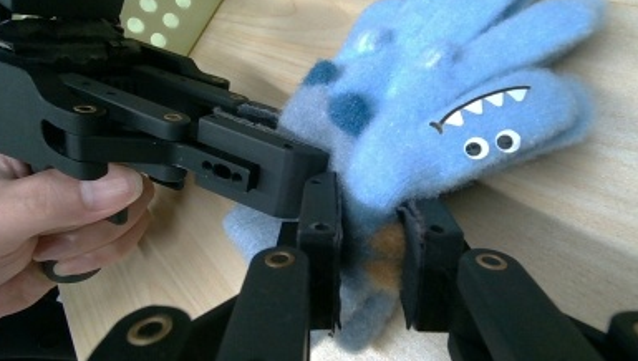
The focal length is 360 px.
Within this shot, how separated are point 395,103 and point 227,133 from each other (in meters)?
0.050

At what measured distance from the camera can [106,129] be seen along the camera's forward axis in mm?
105

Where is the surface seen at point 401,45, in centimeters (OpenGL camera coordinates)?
(2.8, 4.5, -11.9)

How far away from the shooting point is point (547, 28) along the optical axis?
0.080 m

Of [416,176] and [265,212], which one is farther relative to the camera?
[265,212]

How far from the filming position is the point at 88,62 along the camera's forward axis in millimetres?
130

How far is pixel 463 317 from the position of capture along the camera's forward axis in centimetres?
6.4

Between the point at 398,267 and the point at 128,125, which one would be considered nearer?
the point at 398,267

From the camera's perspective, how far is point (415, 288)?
2.86 inches

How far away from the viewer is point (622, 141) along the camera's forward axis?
91 mm

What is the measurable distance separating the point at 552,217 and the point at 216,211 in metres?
0.143

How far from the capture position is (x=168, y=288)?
185 mm

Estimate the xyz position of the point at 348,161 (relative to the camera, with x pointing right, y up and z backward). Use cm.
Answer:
(0.8, 0.5, -9.6)

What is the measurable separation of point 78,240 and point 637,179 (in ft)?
0.620

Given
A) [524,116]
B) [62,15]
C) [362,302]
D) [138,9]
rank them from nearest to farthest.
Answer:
[524,116], [362,302], [62,15], [138,9]

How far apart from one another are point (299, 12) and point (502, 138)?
5.99 inches

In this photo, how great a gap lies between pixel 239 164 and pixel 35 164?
2.47 inches

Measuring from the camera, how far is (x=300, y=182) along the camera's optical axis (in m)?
0.104

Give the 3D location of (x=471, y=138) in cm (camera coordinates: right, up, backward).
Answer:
(3.2, 0.9, -7.5)

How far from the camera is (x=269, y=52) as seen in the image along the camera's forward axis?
0.646ft

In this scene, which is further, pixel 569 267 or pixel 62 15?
pixel 62 15

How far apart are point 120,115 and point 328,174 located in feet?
0.211

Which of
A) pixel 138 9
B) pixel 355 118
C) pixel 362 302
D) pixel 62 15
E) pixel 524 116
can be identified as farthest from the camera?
pixel 138 9
